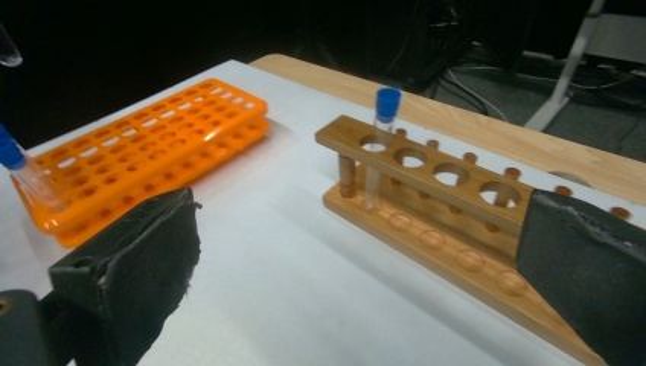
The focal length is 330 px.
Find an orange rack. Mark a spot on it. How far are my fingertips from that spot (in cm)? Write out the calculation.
Where the fingertips would meet: pixel (348, 201), depth ≈ 11.2 cm
Orange rack: pixel (142, 156), depth ≈ 32.5 cm
Forward = object depth - fingertip depth = 32.5 - 11.2 = 21.3 cm
Right of the fingertips ≈ -18.6 cm
Down from the fingertips ≈ -3.2 cm
Distance = √(forward² + right² + down²) = √(21.3² + (-18.6)² + (-3.2)²) = 28.5 cm
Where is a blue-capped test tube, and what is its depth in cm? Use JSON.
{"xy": [389, 95], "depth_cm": 21.8}
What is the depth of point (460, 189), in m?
0.203
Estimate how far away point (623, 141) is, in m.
1.274
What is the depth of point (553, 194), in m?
0.078
